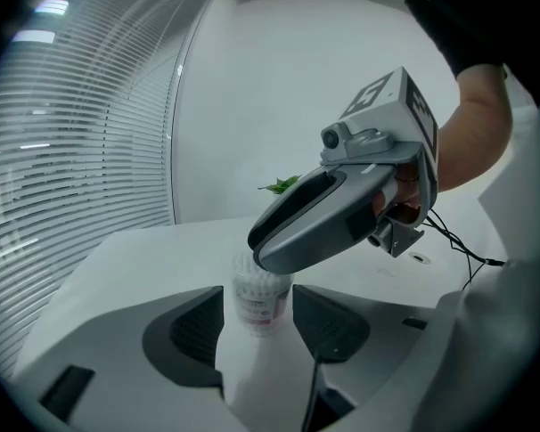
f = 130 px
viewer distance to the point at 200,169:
26.1 inches
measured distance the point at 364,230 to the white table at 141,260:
13.3 inches
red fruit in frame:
No
